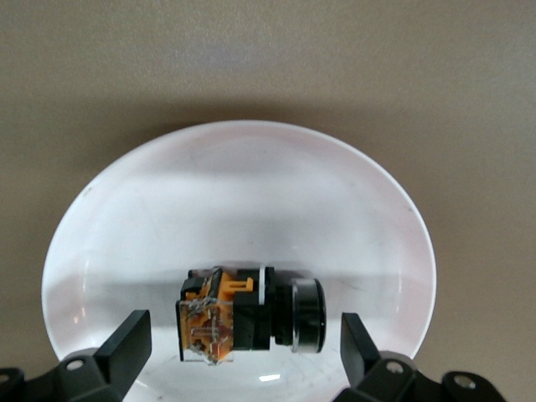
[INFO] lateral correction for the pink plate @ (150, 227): left
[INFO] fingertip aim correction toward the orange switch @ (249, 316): right by 0.2 centimeters, then up by 1.2 centimeters
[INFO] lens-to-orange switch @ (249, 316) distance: 14.2 centimeters
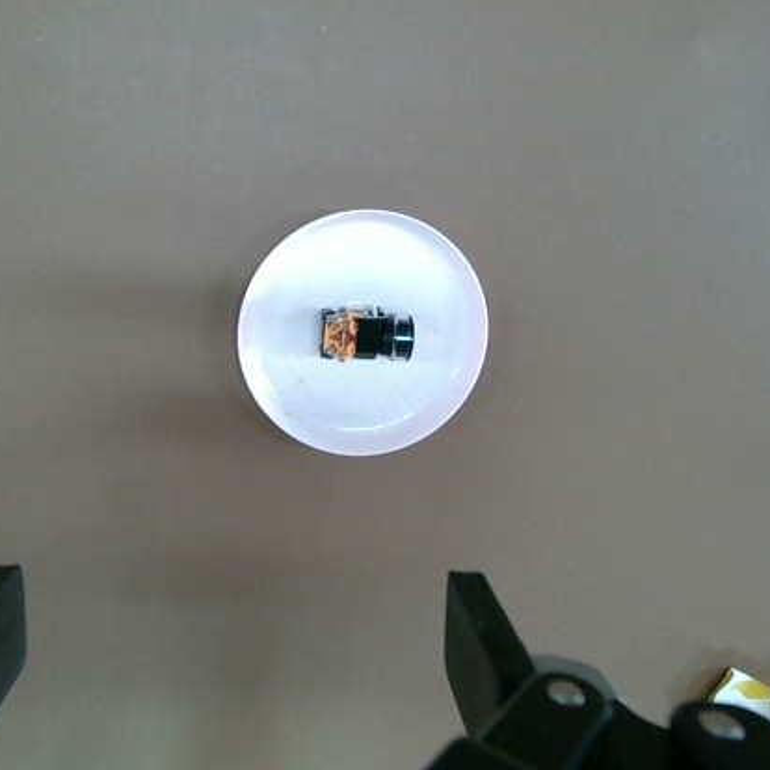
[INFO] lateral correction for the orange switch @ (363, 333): right
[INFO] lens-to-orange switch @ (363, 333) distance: 51.8 centimeters
